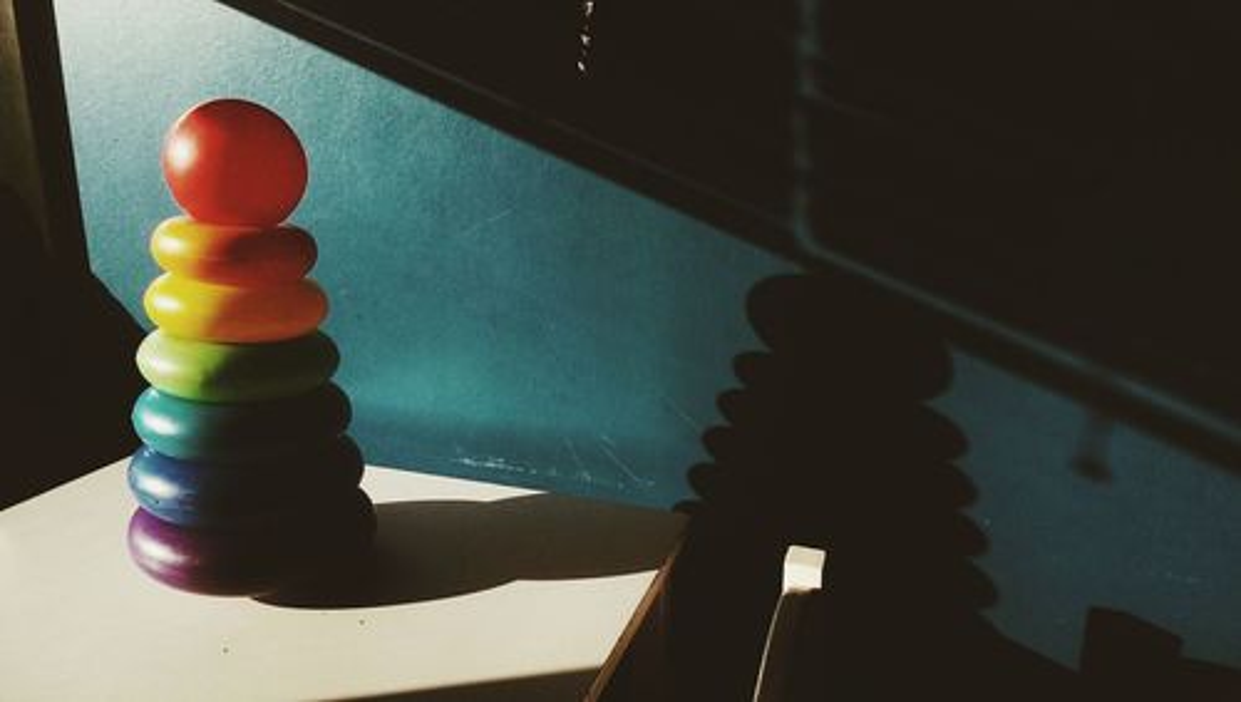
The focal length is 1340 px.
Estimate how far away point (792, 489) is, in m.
0.745
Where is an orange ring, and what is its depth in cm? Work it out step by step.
Location: (234, 308)
Edges: (142, 303), (326, 313)
Size in pixels = √((326 − 142)² + (313 − 303)²) = 184 px
True size ≈ 8.3 cm
Depth = focal length × true size / size in pixels = 1340 × 8.3 / 184 = 60.4 cm
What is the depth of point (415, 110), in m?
0.764
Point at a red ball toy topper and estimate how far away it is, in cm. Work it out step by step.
Location: (234, 164)
Edges: (165, 140), (304, 187)
Size in pixels = √((304 − 165)² + (187 − 140)²) = 147 px
True size ≈ 6.5 cm
Depth = focal length × true size / size in pixels = 1340 × 6.5 / 147 = 59.3 cm
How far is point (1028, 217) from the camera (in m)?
0.658
